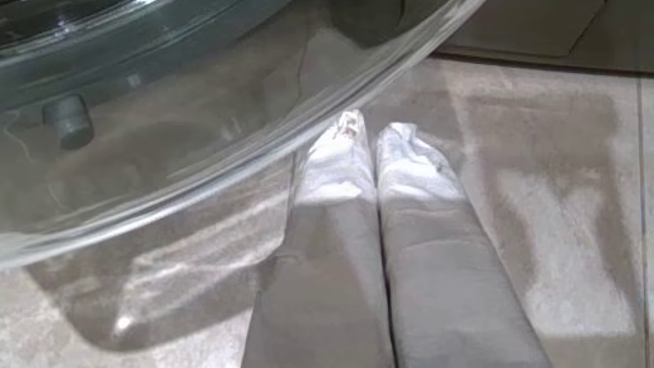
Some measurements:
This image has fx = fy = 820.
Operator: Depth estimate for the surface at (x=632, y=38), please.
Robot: It's about 78 centimeters away.
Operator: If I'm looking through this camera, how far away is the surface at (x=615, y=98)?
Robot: Depth: 85 centimeters.
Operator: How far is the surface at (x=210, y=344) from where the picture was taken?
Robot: Somewhere near 75 centimeters.
